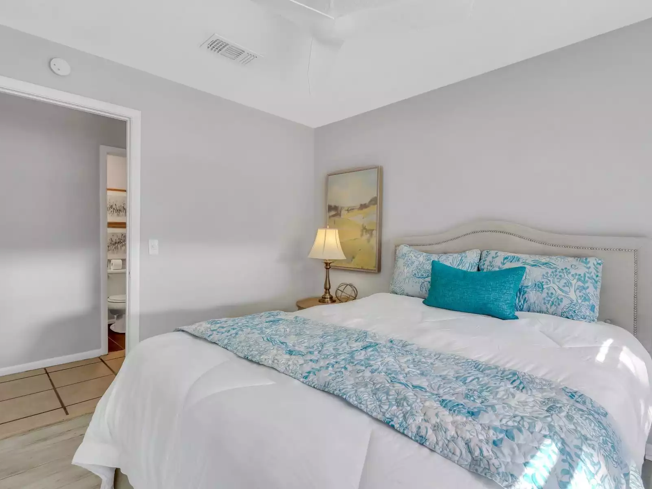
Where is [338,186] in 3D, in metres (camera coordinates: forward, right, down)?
(3.45, 0.13, -0.57)

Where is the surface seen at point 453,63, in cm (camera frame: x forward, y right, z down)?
(238, 86, -122)

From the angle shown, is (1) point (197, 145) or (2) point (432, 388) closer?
(2) point (432, 388)

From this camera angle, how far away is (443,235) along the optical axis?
2675mm

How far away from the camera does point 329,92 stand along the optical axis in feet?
9.28

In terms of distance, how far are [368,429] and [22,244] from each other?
3330mm

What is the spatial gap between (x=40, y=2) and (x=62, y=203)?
1.73 meters

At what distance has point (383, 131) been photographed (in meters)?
3.16

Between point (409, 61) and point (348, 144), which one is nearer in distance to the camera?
point (409, 61)

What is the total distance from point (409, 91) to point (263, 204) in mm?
1609

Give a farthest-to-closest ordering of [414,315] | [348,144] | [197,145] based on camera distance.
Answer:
[348,144] > [197,145] > [414,315]

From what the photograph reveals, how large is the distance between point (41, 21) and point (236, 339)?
7.01 feet

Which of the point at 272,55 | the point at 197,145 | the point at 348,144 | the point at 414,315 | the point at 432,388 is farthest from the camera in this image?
the point at 348,144

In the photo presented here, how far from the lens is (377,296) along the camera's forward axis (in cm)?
249

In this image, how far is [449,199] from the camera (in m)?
2.72

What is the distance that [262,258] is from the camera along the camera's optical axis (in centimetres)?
334

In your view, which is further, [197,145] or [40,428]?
[197,145]

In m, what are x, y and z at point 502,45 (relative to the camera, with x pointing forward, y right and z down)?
(2.15, 1.08, -1.22)

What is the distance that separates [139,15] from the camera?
1932 mm

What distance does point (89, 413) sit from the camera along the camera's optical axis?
88.1 inches

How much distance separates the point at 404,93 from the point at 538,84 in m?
0.96

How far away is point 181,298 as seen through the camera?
9.11 feet

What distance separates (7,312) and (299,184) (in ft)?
8.79
